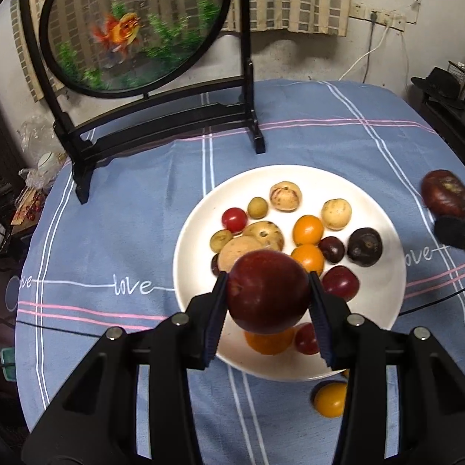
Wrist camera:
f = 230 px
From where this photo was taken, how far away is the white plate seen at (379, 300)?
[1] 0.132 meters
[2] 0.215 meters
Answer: [2] 0.215 meters
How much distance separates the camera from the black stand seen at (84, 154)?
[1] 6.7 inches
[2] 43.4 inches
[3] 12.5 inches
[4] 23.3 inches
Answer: [3] 12.5 inches
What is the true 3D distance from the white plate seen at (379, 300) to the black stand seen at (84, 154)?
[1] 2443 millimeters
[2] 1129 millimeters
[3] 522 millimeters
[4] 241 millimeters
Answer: [3] 522 millimeters
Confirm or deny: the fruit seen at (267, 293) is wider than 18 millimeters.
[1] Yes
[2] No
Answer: [1] Yes
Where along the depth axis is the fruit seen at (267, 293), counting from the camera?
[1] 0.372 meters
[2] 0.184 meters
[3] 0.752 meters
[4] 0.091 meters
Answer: [4] 0.091 meters
